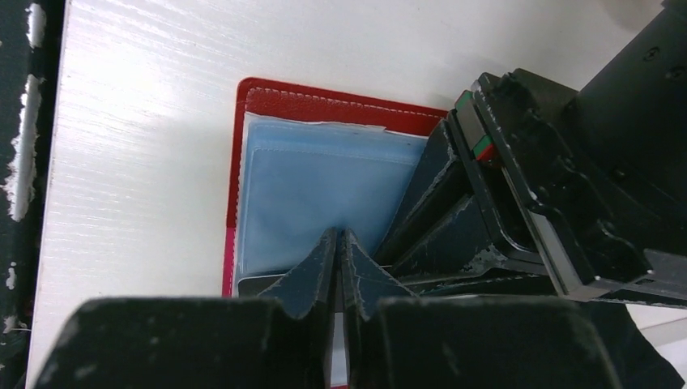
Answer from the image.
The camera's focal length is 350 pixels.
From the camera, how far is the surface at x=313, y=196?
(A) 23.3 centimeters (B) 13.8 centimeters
B
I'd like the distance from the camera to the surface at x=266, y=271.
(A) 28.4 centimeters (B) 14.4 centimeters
B
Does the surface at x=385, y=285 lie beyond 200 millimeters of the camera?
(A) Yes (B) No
B
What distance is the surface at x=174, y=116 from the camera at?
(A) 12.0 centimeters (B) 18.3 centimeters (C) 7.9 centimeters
A
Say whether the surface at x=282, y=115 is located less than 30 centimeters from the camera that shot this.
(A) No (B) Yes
B
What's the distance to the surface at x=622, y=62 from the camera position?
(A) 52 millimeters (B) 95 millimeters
B
